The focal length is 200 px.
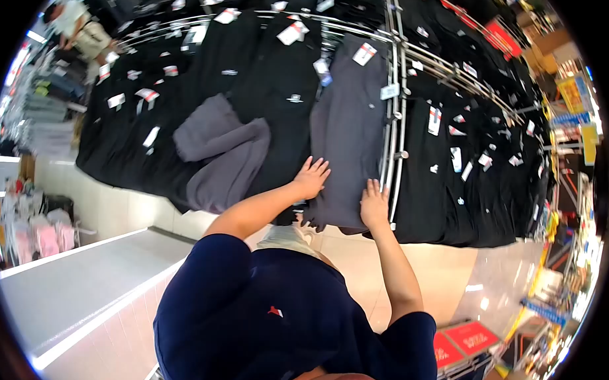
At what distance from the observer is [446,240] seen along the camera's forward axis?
629 mm

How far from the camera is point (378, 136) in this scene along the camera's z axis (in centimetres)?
68.8

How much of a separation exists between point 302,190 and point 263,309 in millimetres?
347

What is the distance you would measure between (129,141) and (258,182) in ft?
1.865

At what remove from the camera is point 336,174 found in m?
0.680

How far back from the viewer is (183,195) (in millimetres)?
556

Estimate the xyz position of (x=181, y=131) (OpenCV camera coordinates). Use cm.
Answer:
(-41.9, -20.3, 58.6)

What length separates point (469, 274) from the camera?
1.459m

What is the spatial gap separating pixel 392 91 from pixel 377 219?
45.3cm

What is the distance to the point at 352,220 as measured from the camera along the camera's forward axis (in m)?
0.631

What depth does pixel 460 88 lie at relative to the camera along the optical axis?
0.621m

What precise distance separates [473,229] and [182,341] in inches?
38.41

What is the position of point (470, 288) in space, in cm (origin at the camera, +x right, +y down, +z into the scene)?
(182.4, 107.2, 146.3)

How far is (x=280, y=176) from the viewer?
0.606 meters

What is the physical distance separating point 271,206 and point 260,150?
24.8cm

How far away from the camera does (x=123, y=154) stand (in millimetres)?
542

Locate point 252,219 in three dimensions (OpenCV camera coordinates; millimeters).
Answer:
(-108, 61, 409)

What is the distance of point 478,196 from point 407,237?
0.439m
